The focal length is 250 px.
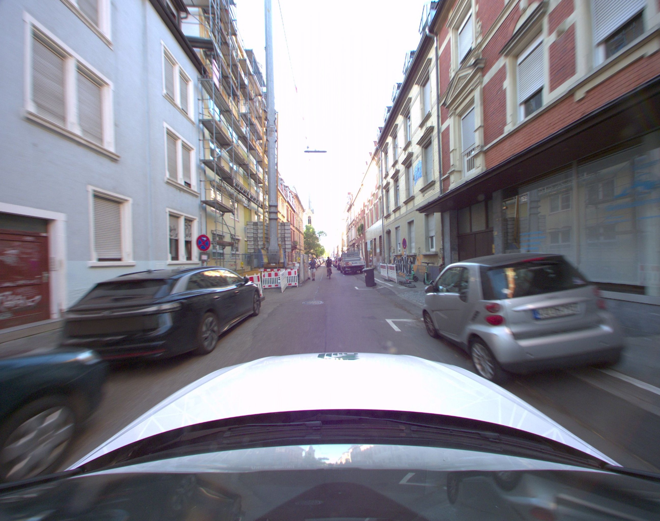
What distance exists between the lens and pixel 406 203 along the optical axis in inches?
652

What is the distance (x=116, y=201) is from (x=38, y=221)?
2225 millimetres

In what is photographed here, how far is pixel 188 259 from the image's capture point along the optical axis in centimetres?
1145

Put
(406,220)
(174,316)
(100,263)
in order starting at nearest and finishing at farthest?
(174,316)
(100,263)
(406,220)

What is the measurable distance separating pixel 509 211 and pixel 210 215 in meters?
13.9

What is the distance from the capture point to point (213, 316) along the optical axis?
4574 millimetres

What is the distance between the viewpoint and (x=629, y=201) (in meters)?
4.82

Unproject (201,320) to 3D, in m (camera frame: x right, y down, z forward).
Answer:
(-2.27, 1.03, 4.22)

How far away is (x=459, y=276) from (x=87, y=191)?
946 centimetres

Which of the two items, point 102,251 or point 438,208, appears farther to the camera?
point 438,208

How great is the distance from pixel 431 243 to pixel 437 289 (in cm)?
956

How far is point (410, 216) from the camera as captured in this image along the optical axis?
1581 centimetres

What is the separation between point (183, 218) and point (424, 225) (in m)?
12.1

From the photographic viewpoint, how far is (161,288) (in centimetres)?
377

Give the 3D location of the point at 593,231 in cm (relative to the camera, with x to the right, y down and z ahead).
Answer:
(574, -61, 548)

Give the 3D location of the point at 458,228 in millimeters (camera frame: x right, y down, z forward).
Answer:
(5452, -1345, 10839)

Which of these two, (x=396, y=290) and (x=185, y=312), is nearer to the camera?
(x=185, y=312)

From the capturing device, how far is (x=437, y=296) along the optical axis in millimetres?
4361

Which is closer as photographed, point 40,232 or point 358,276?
point 40,232

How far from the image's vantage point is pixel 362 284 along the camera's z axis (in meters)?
15.3

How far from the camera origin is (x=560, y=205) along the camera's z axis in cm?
624

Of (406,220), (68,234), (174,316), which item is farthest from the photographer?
(406,220)

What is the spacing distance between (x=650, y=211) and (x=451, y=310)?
3.93 m
